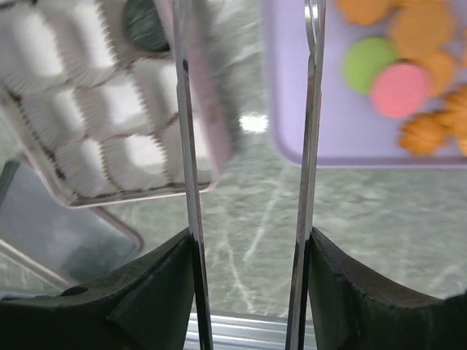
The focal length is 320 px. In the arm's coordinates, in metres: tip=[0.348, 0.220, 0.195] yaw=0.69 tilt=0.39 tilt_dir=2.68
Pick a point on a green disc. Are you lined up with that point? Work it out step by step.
Green disc: pixel (369, 55)
Going straight down, the gripper lands at: (290, 120)
Error right in the image ≈ 0.062 m
Error up in the image ≈ 0.059 m
Image right, in the arm's axes = (cos(yaw), sin(yaw)) = (cos(0.69), sin(0.69)) = (0.771, 0.637)
Image up, in the arm's axes = (-sin(yaw), cos(yaw)) = (-0.637, 0.771)
Move = error right × image right + error up × image up = 0.062 × (0.771, 0.637) + 0.059 × (-0.637, 0.771) = (0.010, 0.085) m
New position = tip + move = (0.348, 0.220) + (0.010, 0.085) = (0.358, 0.305) m
Length of the move = √(0.010² + 0.085²) = 0.086 m
Lined up (within 0.02 m)? 0.086 ≥ 0.02, so no
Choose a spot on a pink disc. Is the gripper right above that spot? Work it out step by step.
Pink disc: pixel (402, 86)
Going straight down, the gripper lands at: (290, 120)
Error right in the image ≈ 0.089 m
Error up in the image ≈ 0.038 m
Image right, in the arm's axes = (cos(yaw), sin(yaw)) = (cos(0.69), sin(0.69)) = (0.771, 0.637)
Image up, in the arm's axes = (-sin(yaw), cos(yaw)) = (-0.637, 0.771)
Move = error right × image right + error up × image up = 0.089 × (0.771, 0.637) + 0.038 × (-0.637, 0.771) = (0.044, 0.086) m
New position = tip + move = (0.348, 0.220) + (0.044, 0.086) = (0.392, 0.306) m
Length of the move = √(0.044² + 0.086²) = 0.097 m
Lined up (within 0.02 m)? 0.097 ≥ 0.02, so no
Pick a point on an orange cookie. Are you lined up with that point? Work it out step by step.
Orange cookie: pixel (424, 24)
Going straight down, the gripper lands at: (290, 120)
Error right in the image ≈ 0.094 m
Error up in the image ≈ 0.081 m
Image right, in the arm's axes = (cos(yaw), sin(yaw)) = (cos(0.69), sin(0.69)) = (0.771, 0.637)
Image up, in the arm's axes = (-sin(yaw), cos(yaw)) = (-0.637, 0.771)
Move = error right × image right + error up × image up = 0.094 × (0.771, 0.637) + 0.081 × (-0.637, 0.771) = (0.021, 0.122) m
New position = tip + move = (0.348, 0.220) + (0.021, 0.122) = (0.369, 0.342) m
Length of the move = √(0.021² + 0.122²) = 0.124 m
Lined up (within 0.02 m)? 0.124 ≥ 0.02, so no
